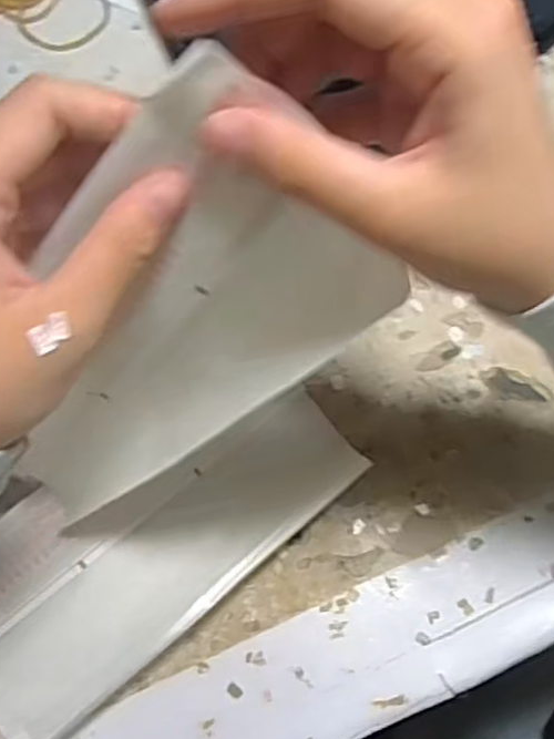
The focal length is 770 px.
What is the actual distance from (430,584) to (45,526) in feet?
0.59

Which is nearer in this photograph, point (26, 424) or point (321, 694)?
point (26, 424)

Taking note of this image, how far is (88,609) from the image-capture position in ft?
1.14

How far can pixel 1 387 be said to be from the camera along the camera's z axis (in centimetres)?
21.5

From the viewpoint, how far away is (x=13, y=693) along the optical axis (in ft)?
1.09

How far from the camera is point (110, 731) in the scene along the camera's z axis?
327 millimetres

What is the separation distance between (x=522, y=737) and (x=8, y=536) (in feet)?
1.16

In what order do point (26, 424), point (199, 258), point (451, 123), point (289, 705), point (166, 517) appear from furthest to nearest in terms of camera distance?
point (166, 517)
point (289, 705)
point (199, 258)
point (26, 424)
point (451, 123)

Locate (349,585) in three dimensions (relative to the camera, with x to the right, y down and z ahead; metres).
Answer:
(0.033, 0.100, 0.342)

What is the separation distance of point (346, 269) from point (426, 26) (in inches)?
2.83

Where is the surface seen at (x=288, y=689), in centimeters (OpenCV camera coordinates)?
(0.5, 14.4, 32.8)

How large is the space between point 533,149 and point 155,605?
249 millimetres

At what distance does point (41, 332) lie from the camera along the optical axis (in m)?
0.21

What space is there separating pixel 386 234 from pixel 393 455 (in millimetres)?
174

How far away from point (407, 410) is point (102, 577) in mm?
165

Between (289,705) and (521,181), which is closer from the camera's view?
(521,181)

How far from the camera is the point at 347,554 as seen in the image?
348 mm

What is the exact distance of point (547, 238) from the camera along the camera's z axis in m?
0.21

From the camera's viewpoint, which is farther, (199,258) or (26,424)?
(199,258)

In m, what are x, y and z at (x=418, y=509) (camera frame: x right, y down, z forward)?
(0.066, 0.067, 0.352)

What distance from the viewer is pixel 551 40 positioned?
43.0cm

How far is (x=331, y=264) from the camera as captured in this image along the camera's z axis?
24.2 centimetres

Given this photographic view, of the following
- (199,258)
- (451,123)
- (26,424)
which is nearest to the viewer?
(451,123)
